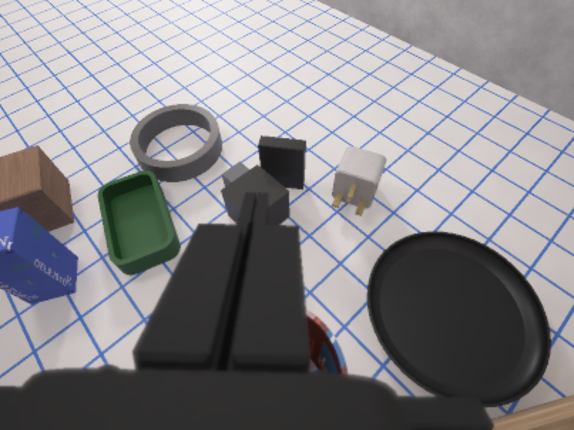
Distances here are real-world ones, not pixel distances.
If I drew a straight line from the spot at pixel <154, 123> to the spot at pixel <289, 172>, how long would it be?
17.1 cm
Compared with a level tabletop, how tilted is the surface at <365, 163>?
0°
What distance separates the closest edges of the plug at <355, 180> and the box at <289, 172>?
2.9 cm
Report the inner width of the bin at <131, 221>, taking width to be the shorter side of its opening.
4.6 cm
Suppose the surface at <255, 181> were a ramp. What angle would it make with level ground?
0°
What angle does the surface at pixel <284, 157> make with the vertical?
0°
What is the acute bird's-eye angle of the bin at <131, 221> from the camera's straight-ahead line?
24°
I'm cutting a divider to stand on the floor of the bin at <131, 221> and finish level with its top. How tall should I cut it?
1.8 cm
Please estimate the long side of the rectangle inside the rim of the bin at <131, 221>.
8.4 cm
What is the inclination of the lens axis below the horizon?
58°
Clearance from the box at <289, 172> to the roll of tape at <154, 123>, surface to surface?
5.7 cm
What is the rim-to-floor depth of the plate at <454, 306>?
1.0 cm
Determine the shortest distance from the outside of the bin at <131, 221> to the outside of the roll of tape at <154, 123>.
0.6 cm
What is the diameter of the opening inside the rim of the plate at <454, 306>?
12.7 cm
